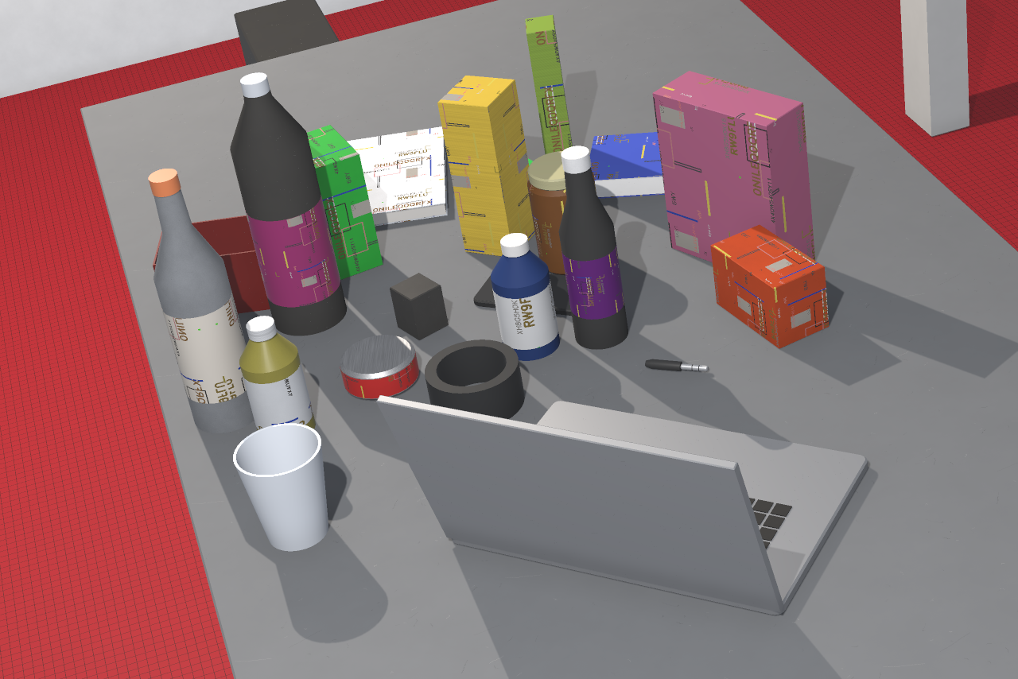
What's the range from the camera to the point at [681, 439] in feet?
6.6
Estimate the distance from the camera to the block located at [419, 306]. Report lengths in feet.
7.4
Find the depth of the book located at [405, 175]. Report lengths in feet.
8.5
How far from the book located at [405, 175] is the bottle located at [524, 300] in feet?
1.6
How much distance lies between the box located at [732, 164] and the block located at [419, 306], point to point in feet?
1.3
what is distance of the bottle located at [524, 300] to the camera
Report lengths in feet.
7.1
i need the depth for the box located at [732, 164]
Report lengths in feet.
7.3
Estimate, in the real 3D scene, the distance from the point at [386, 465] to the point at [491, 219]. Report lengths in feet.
1.4
